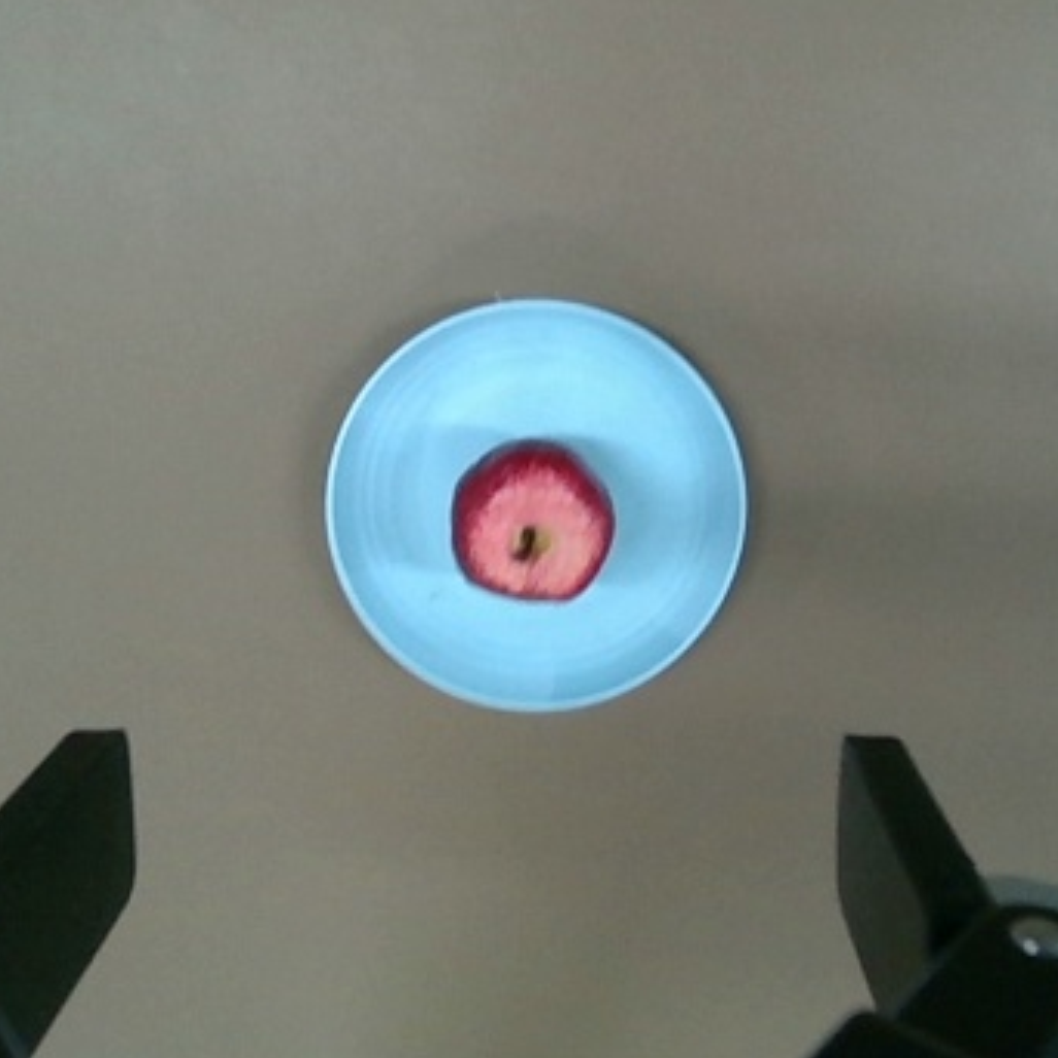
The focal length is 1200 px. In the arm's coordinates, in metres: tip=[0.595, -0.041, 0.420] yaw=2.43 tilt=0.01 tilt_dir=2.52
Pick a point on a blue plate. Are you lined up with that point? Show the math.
Blue plate: at (521, 369)
Where the gripper would land: (532, 406)
Offset right in the picture: about -0.005 m
Offset up in the picture: about 0.018 m
Picture right, in the arm's axes = (cos(yaw), sin(yaw)) = (cos(2.43), sin(2.43)) = (-0.757, 0.653)
Picture up, in the arm's axes = (-sin(yaw), cos(yaw)) = (-0.653, -0.757)
Move = offset right * picture right + offset up * picture up = -0.005 * (-0.757, 0.653) + 0.018 * (-0.653, -0.757) = (-0.008, -0.017) m
New position = tip + move = (0.595, -0.041) + (-0.008, -0.017) = (0.587, -0.058) m
Distance to move = sqrt((-0.008)^2 + (-0.017)^2) = 0.019 m
Lined up (within 0.02 m)? 0.019 < 0.02, so yes
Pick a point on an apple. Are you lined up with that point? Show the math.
Apple: at (533, 511)
Where the gripper would land: (532, 406)
Offset right in the picture: about 0.001 m
Offset up in the picture: about -0.035 m
Picture right, in the arm's axes = (cos(yaw), sin(yaw)) = (cos(2.43), sin(2.43)) = (-0.757, 0.653)
Picture up, in the arm's axes = (-sin(yaw), cos(yaw)) = (-0.653, -0.757)
Move = offset right * picture right + offset up * picture up = 0.001 * (-0.757, 0.653) + (-0.035) * (-0.653, -0.757) = (0.022, 0.027) m
New position = tip + move = (0.595, -0.041) + (0.022, 0.027) = (0.617, -0.014) m
Distance to move = sqrt(0.022^2 + 0.027^2) = 0.035 m
Lined up (within 0.02 m)? 0.035 >= 0.02, so no
